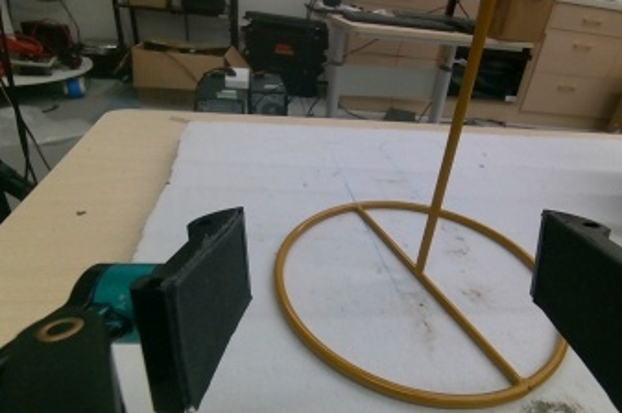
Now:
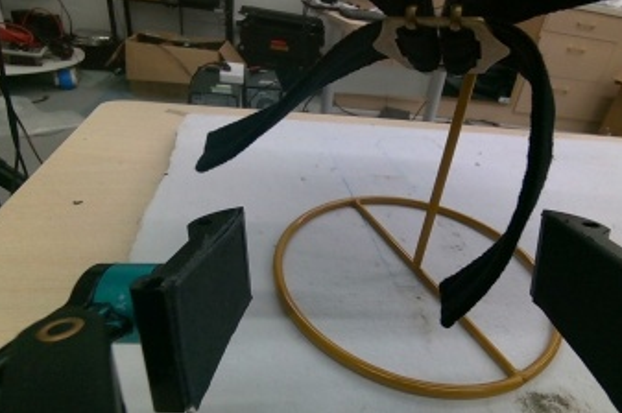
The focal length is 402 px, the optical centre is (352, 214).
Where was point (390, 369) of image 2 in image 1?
[392, 379]
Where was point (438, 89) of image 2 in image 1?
[443, 89]
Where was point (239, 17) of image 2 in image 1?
[243, 22]
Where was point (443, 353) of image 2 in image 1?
[446, 361]
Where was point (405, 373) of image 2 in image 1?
[407, 382]
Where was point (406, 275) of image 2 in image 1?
[409, 281]
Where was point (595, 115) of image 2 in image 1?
[603, 112]
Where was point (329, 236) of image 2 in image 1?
[331, 243]
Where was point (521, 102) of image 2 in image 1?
[528, 100]
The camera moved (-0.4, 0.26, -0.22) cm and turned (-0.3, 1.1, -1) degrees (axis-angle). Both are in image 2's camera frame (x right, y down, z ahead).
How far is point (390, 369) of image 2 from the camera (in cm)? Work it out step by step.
Same point in image 1: (392, 379)
Lens distortion: small
Corrected for the turn = (392, 379) rotated by (0.3, -1.1, 1) degrees = (381, 377)
Parallax in x = 381 - 390 = -9 px, too small to triangulate
Estimated depth ≈ 17.5 cm
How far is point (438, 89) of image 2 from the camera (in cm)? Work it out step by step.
Same point in image 1: (443, 89)
Lens distortion: small
Corrected for the turn = (443, 89) rotated by (0.3, -1.1, 1) degrees = (437, 89)
Parallax in x = 437 - 438 = -1 px, too small to triangulate
Estimated depth ≈ 209.6 cm
